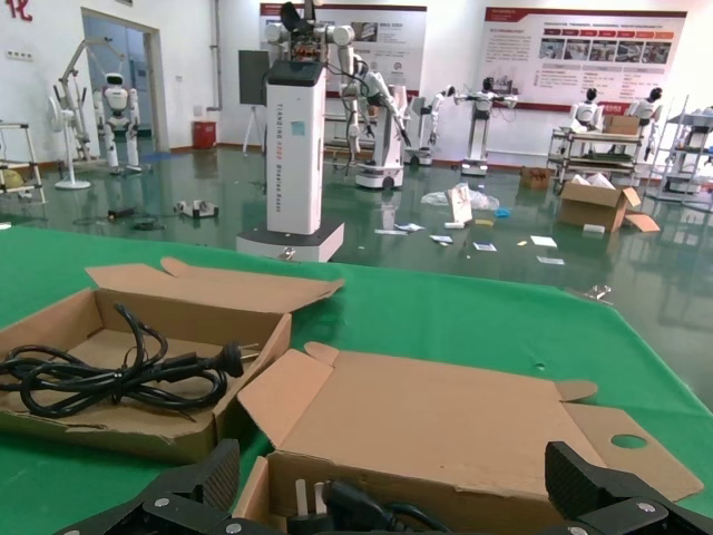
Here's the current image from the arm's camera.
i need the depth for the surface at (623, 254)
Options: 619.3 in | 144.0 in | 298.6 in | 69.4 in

144.0 in

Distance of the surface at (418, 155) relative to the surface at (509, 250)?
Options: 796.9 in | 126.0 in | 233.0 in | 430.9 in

126.0 in

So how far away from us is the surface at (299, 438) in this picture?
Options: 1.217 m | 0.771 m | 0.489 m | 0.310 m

0.310 m

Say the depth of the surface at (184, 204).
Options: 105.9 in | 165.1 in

165.1 in

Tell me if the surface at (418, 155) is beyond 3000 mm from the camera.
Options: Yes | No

Yes

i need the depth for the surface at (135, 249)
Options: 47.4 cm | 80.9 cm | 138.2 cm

80.9 cm

